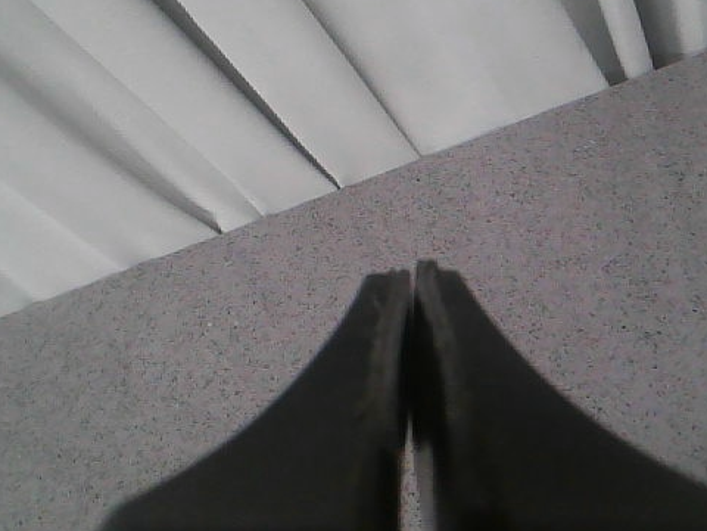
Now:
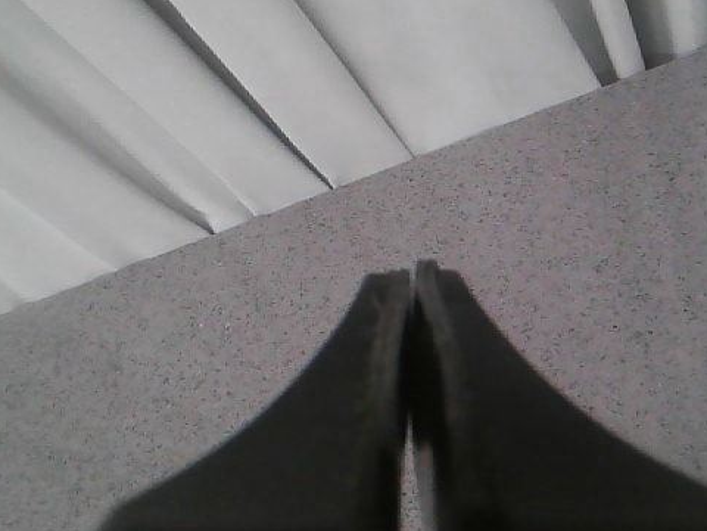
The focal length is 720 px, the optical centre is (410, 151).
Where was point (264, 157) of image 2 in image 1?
[272, 156]
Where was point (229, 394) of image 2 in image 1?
[237, 393]
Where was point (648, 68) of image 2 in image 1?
[657, 68]
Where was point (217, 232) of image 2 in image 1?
[225, 231]
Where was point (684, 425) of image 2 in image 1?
[693, 426]
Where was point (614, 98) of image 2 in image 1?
[622, 97]
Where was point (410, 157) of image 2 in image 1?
[417, 156]
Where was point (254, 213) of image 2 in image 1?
[261, 212]
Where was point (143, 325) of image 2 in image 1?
[152, 324]
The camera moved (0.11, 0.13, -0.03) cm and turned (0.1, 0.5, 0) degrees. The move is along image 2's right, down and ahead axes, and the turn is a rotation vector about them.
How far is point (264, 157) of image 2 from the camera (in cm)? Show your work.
In image 1: (272, 156)
Lens distortion: small
With the camera's turn undone = (272, 156) rotated by (-0.1, -0.5, 0) degrees = (265, 157)
Disparity in x = 265 - 264 = 1 px, too small to triangulate
Estimated depth ~ 68.1 cm
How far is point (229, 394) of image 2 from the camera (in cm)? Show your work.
In image 1: (237, 393)
Lens distortion: small
With the camera's turn undone = (237, 393) rotated by (-0.1, -0.5, 0) degrees = (230, 395)
Disparity in x = 230 - 229 = 1 px, too small to triangulate
Estimated depth ~ 61.7 cm
